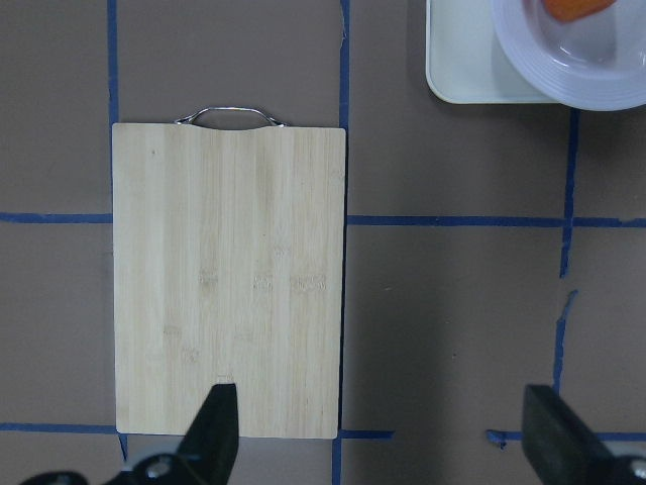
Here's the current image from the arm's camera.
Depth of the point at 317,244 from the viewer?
roughly 0.494 m
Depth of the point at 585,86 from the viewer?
roughly 0.464 m
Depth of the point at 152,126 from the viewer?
roughly 0.489 m
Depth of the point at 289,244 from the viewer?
roughly 0.494 m
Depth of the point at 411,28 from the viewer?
roughly 0.481 m
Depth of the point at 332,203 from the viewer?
roughly 0.490 m
